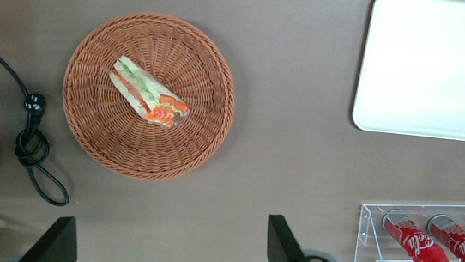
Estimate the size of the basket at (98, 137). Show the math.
True size ≈ 29.3 cm
Edges: (63, 96), (234, 96)
Size in pixels = 234 − 63 = 171 px
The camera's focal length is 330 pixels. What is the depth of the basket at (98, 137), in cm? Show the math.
Depth = focal length × true size / size in pixels = 330 × 29.3 / 171 = 56.5 cm
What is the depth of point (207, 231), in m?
0.673
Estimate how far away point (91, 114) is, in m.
0.595
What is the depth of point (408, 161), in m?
0.659
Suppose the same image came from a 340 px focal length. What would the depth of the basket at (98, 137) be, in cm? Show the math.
Depth = focal length × true size / size in pixels = 340 × 29.3 / 171 = 58.3 cm
